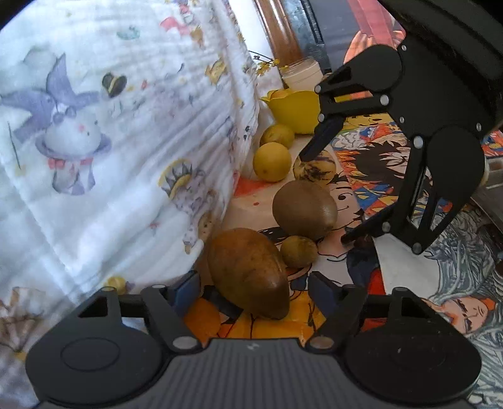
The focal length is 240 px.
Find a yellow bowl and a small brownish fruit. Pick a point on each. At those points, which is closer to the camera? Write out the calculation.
Yellow bowl: pixel (294, 110), depth ≈ 40.7 cm
Small brownish fruit: pixel (299, 251), depth ≈ 17.2 cm
Compare the depths: 17.2 < 40.7
Closer to the camera: small brownish fruit
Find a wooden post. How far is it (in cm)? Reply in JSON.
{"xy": [278, 31], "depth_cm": 46.1}
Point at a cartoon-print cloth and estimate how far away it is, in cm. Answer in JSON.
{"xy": [393, 164], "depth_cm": 26.9}
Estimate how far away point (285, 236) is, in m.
0.223
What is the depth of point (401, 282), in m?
0.134
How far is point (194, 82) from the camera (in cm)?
15.6
